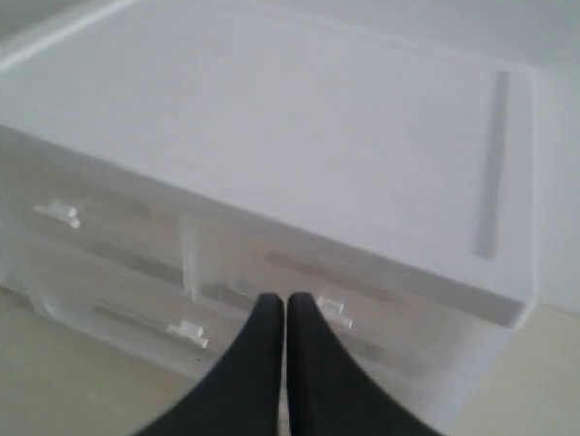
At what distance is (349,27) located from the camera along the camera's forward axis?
391mm

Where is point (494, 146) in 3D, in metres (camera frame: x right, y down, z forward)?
(0.125, -0.044, 0.290)

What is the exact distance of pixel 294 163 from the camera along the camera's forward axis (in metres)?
0.265

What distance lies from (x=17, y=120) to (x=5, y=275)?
18.7 cm

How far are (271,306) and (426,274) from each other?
129mm

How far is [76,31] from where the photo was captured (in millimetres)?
355

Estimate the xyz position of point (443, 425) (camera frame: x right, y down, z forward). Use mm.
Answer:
(129, 173, 408)

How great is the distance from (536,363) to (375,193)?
12.59 inches

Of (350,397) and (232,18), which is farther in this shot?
(232,18)

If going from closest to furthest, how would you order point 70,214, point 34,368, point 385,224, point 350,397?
point 350,397 → point 385,224 → point 70,214 → point 34,368

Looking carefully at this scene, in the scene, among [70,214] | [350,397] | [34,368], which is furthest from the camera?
[34,368]

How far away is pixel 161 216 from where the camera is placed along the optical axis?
27.9 centimetres

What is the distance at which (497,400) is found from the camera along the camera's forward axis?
431mm

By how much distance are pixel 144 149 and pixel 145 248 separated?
0.242 feet

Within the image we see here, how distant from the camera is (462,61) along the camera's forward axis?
0.369 metres

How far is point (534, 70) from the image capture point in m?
0.359

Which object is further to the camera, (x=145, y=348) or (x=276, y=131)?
(x=145, y=348)

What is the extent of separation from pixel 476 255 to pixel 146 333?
29.6 cm

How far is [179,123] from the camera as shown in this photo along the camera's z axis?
282 millimetres

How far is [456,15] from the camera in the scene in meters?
0.355

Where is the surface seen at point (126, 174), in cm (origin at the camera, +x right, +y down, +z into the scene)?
(-8.6, -2.3, 25.2)

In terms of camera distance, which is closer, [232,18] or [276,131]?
[276,131]

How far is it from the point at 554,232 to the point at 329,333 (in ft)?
1.401
